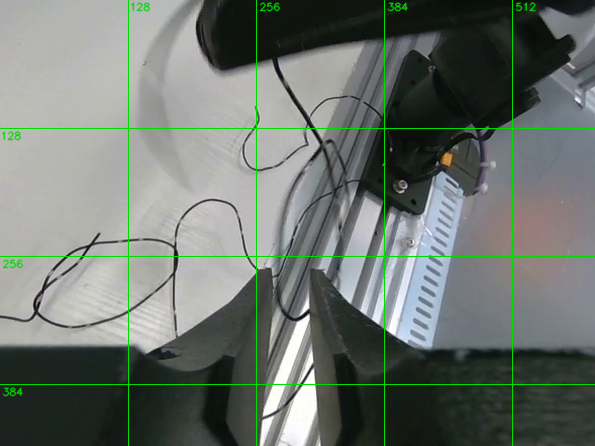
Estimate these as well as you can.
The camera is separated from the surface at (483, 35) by 302 millimeters.
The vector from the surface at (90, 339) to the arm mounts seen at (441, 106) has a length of 325 millimeters.
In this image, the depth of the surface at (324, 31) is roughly 99 millimeters.
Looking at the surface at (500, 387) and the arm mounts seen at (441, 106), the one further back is the arm mounts seen at (441, 106).
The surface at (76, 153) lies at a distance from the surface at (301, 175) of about 175 millimeters.
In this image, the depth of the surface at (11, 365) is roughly 32 millimeters.
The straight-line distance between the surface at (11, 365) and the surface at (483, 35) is 351 millimeters.
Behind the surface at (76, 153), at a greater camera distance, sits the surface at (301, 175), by 76 millimeters.
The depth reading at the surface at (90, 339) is 241 millimeters.
